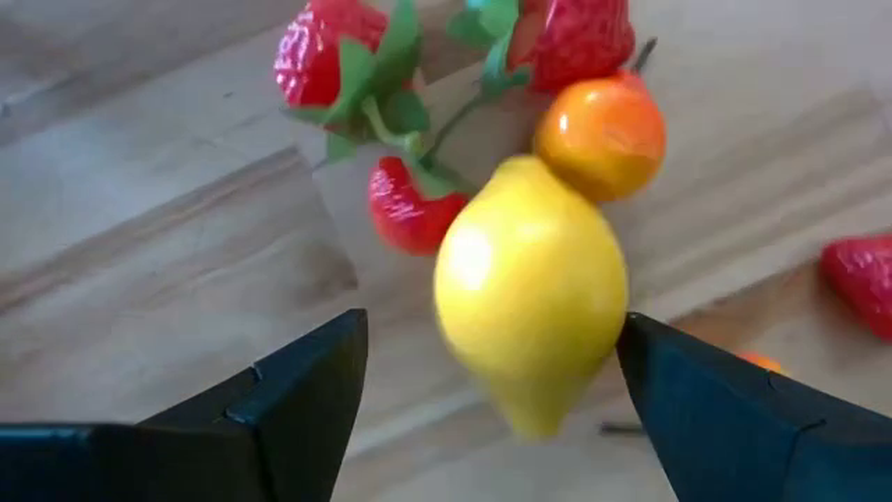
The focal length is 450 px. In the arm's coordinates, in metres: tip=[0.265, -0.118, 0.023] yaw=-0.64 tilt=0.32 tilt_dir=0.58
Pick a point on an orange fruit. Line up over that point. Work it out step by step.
Orange fruit: at (600, 134)
Spot straight below the gripper: (490, 333)
Offset right in the image ≈ 0.022 m
Offset up in the image ≈ 0.045 m
Image right, in the arm's axes = (cos(yaw), sin(yaw)) = (cos(-0.64), sin(-0.64)) = (0.802, -0.597)
Image up, in the arm's axes = (-sin(yaw), cos(yaw)) = (0.597, 0.802)
Move = offset right * image right + offset up * image up = 0.022 * (0.802, -0.597) + 0.045 * (0.597, 0.802) = (0.045, 0.023) m
Target = tip + move = (0.265, -0.118) + (0.045, 0.023) = (0.310, -0.095) m
Length of the move = sqrt(0.045^2 + 0.023^2) = 0.051 m
Lined up before moving (within 0.02 m)? 0.051 >= 0.02, so no
